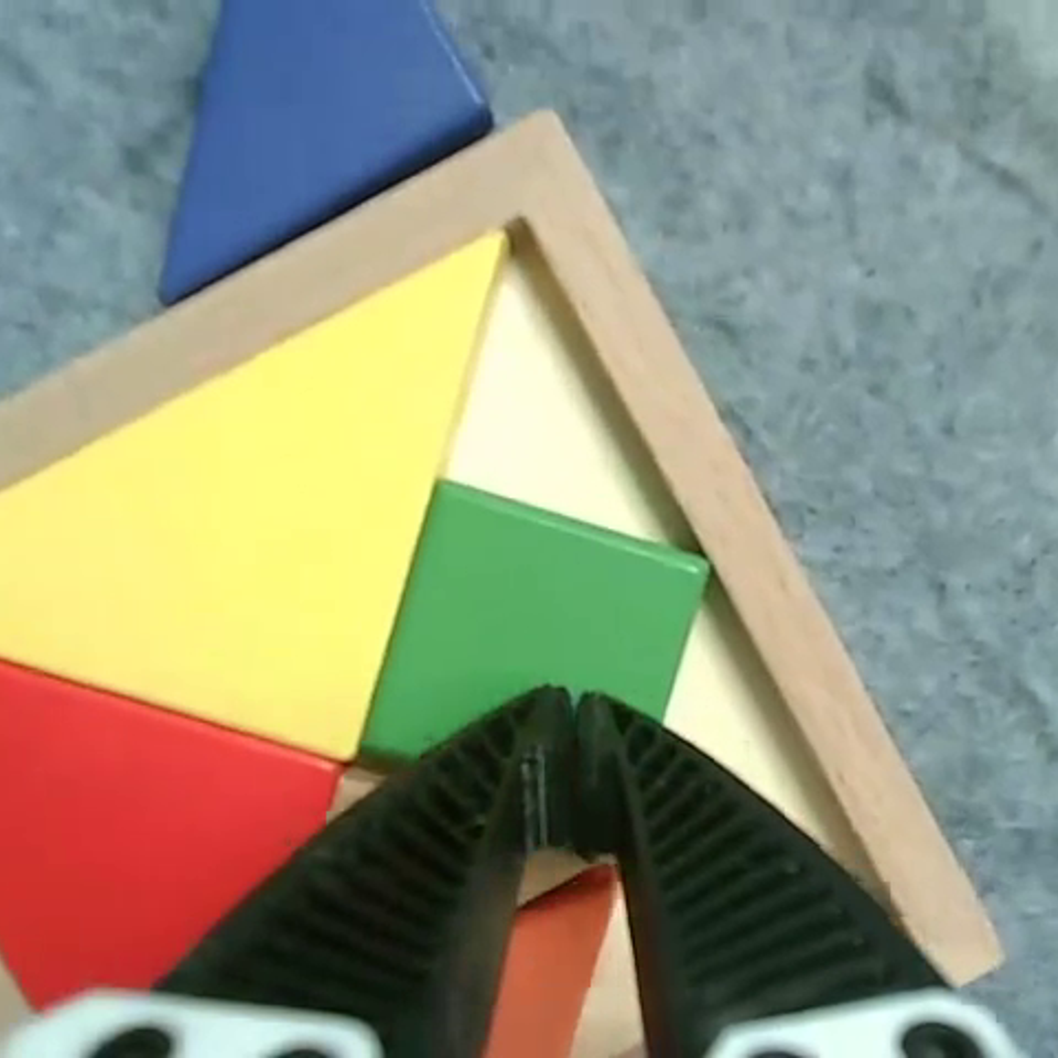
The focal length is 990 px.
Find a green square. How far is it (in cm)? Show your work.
Location: (532, 618)
Edge pixels: (398, 615), (669, 696)
Size in pixels = √((669 − 398)² + (696 − 615)²) = 283 px
True size ≈ 3.5 cm
Distance = focal length × true size ÷ size in pixels = 990 × 3.5 ÷ 283 = 12.2 cm
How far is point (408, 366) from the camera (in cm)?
12.0
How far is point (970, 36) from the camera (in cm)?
13.2
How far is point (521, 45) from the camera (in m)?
0.13
